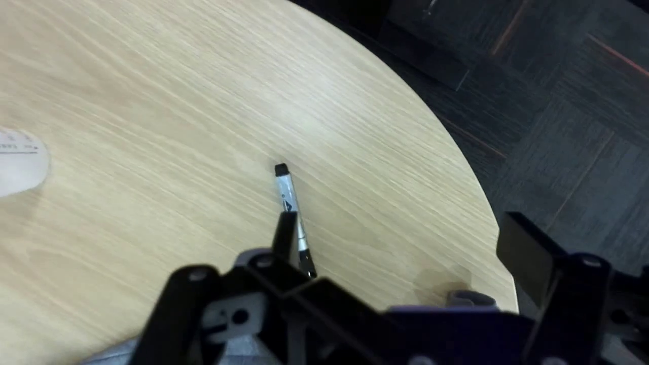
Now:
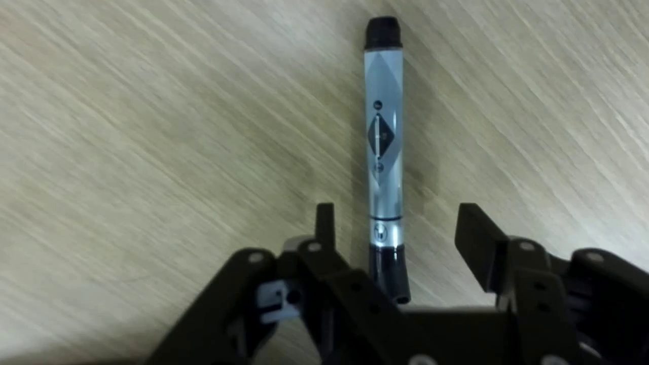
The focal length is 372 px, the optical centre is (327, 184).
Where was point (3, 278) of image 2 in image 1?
[151, 286]
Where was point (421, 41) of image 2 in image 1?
[297, 167]
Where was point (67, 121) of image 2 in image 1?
[171, 220]
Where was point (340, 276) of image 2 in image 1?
on the gripper
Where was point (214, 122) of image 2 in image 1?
[224, 211]
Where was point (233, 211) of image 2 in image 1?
[237, 245]
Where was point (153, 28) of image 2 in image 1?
[198, 181]
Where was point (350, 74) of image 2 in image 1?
[272, 185]
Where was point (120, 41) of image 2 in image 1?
[187, 188]
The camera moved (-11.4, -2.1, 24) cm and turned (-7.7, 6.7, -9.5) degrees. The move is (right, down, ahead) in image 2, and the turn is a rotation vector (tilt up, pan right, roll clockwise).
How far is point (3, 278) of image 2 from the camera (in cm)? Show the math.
In image 1: (151, 286)
Lens distortion: small
Without the rotation = (151, 286) rotated by (7.7, -6.7, 9.5) degrees = (88, 204)
Parallax in x = 88 - 3 = 85 px
Pixels from centre = 88 - 327 = -239 px
Depth = (focal length * move right - pixels from centre * move ahead) / parallax = (372 * (-11.4) - (-239) * 24) / 85 = (-4240.8 - (-5736)) / 85 = 1495.2 / 85 = 17.6 cm
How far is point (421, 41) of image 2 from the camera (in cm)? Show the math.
In image 1: (297, 167)
Lens distortion: small
Without the rotation = (297, 167) rotated by (7.7, -6.7, 9.5) degrees = (259, 107)
Parallax in x = 259 - 421 = -162 px
Pixels from centre = 259 - 327 = -68 px
Depth = (focal length * move right - pixels from centre * move ahead) / parallax = (372 * (-11.4) - (-68) * 24) / (-162) = (-4240.8 - (-1632)) / (-162) = -2608.8 / (-162) = 16.1 cm
